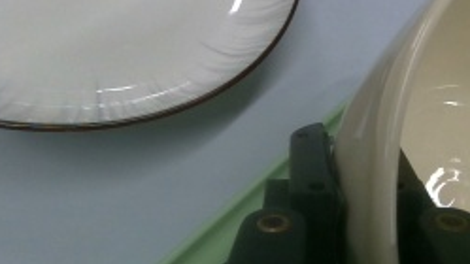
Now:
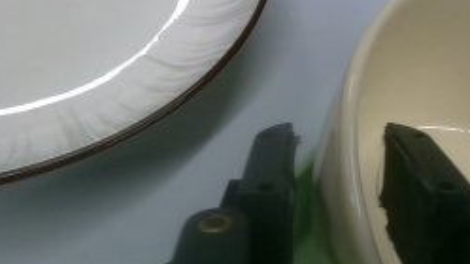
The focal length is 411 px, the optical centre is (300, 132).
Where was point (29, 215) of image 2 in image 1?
[120, 153]
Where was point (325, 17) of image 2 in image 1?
[337, 22]
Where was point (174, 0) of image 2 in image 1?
[225, 3]
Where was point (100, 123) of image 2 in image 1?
[175, 91]
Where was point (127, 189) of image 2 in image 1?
[186, 141]
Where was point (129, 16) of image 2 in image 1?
[191, 12]
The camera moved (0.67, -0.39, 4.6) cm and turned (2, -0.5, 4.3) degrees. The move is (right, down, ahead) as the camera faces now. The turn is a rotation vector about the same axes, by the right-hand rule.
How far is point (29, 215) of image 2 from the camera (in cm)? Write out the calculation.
Same point in image 1: (120, 153)
Lens distortion: small
Corrected for the turn = (120, 153) rotated by (-2, 0.5, -4.3) degrees = (126, 181)
Shift in x = 126 - 29 = 97 px
Pixels from centre = 126 - 300 = -174 px
Depth = (focal length · move right - pixels from centre · move ahead) / shift = (411 · 0.67 - (-174) · 4.6) / 97 = (275.37 - (-800.4)) / 97 = 1075.77 / 97 = 11.1 cm
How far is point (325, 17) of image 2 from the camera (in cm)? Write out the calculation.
Same point in image 1: (337, 22)
Lens distortion: small
Corrected for the turn = (337, 22) rotated by (-2, 0.5, -4.3) degrees = (333, 35)
Shift in y = 35 - 17 = 18 px
Pixels from centre = 35 - 132 = -97 px
Depth = (focal length · move down - pixels from centre · move ahead) / shift = (411 · (-0.39) - (-97) · 4.6) / 18 = (-160.29 - (-446.2)) / 18 = 285.91 / 18 = 15.9 cm
